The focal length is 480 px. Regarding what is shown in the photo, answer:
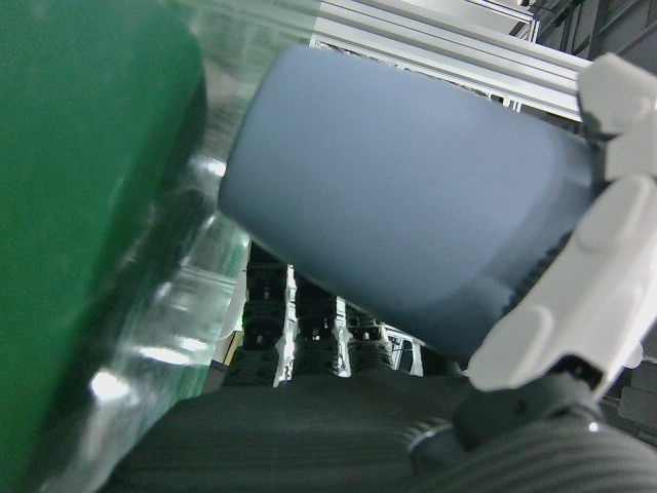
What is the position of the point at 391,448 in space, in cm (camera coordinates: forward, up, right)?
(9.0, -3.8, 1.2)

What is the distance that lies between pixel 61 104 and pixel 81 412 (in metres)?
0.09

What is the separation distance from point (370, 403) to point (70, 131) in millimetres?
86

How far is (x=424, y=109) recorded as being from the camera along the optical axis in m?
0.14

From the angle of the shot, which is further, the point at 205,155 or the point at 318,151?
the point at 205,155

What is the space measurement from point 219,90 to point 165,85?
4.2cm

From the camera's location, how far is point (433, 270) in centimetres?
13.5

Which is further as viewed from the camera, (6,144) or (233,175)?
(233,175)

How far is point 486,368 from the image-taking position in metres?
0.09

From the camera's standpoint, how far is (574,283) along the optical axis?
9.2 cm

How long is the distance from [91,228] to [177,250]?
0.06m

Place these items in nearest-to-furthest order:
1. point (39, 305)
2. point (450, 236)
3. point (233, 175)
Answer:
point (39, 305) → point (450, 236) → point (233, 175)

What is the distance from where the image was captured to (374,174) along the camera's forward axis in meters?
0.13

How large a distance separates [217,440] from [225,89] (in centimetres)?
12.2

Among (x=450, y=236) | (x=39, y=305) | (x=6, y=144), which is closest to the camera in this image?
(x=6, y=144)

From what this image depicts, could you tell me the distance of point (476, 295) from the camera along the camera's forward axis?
0.442 feet

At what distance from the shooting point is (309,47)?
6.43 inches

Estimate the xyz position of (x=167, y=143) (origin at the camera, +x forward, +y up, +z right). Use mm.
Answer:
(137, 31, -47)

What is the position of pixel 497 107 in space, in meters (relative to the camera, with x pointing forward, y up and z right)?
(0.145, 0.044, 0.051)

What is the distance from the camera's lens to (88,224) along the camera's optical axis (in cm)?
11.2

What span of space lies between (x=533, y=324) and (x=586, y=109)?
7.5 cm

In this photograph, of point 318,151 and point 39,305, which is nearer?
point 39,305

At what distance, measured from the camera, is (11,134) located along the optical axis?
3.37 inches
